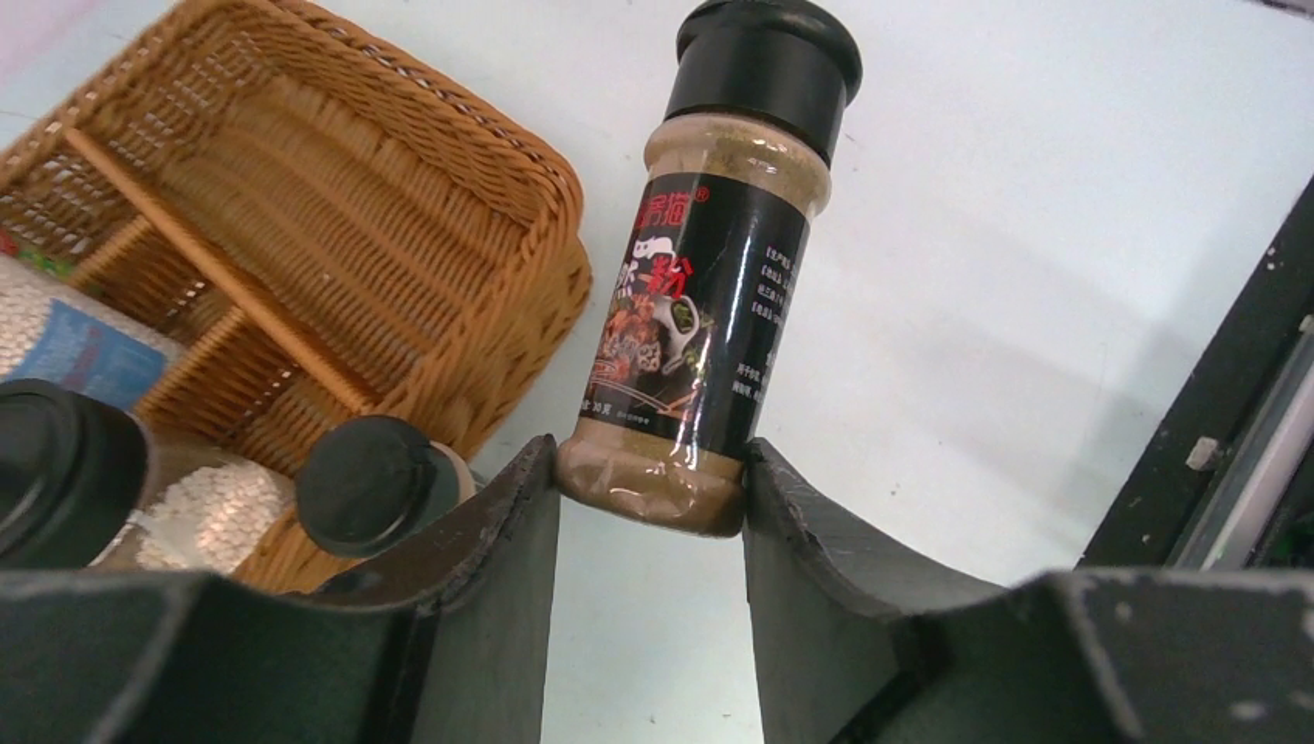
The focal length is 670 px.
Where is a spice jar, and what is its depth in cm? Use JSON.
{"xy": [741, 148], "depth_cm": 12.4}
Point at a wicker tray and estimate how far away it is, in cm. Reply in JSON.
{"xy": [293, 202], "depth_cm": 36.3}
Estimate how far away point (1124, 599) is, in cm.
3.4
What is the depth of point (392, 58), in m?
0.313
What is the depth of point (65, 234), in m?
0.361
